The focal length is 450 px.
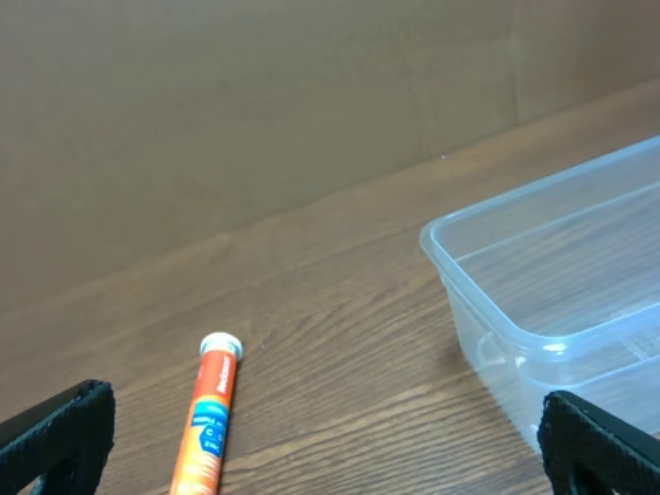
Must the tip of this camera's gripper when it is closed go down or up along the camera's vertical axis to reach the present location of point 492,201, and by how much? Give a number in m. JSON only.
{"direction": "up", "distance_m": 0.063}

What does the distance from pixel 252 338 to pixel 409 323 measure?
5.55 inches

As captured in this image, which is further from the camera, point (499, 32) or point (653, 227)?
point (499, 32)

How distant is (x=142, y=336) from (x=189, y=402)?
5.32 inches

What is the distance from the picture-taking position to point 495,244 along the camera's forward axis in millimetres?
299

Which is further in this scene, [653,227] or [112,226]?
[112,226]

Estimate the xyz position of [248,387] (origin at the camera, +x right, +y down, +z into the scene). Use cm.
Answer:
(-6.5, 11.0, 35.2)

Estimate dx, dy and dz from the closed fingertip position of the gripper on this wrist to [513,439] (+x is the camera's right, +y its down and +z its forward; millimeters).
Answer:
(107, 76, 160)

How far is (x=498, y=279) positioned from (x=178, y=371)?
27.8cm

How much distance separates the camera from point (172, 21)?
497 millimetres

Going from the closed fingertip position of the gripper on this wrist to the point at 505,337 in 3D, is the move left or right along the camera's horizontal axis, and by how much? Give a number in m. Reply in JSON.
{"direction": "right", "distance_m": 0.075}

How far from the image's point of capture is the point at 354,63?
0.558m

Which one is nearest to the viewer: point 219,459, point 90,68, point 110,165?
point 219,459

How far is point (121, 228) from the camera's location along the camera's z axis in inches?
23.33

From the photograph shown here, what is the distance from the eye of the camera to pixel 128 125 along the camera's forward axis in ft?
1.758

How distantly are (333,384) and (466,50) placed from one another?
0.470 metres

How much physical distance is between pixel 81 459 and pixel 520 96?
0.672 metres

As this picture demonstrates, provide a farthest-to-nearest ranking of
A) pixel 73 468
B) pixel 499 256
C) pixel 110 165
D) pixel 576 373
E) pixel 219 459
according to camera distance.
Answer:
pixel 110 165
pixel 499 256
pixel 219 459
pixel 576 373
pixel 73 468

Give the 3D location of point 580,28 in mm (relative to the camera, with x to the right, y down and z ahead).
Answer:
(336, -294, 596)

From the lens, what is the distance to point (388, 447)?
0.273 meters

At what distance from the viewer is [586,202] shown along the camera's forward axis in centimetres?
30.0

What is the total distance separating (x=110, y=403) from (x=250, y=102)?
50.8 cm

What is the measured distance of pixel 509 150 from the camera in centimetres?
58.6

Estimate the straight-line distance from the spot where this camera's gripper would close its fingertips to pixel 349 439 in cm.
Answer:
21.1

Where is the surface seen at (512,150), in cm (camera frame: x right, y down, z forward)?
(23.8, -12.6, 58.3)

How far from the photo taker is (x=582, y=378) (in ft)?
0.626

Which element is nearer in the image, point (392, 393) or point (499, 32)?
point (392, 393)
